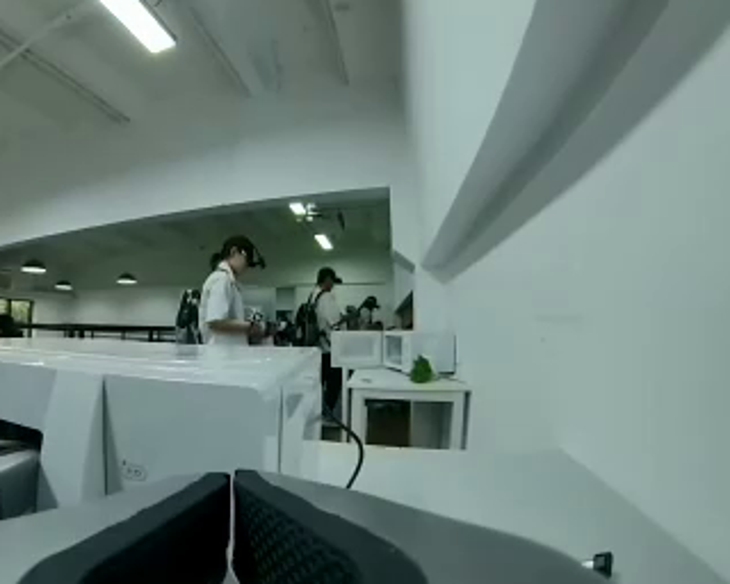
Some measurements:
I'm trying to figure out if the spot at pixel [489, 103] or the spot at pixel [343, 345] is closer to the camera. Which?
spot at pixel [489, 103]
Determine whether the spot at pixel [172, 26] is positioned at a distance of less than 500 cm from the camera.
Yes
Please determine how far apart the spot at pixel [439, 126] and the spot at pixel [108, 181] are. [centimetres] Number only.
343
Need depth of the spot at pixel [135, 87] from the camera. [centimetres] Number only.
256
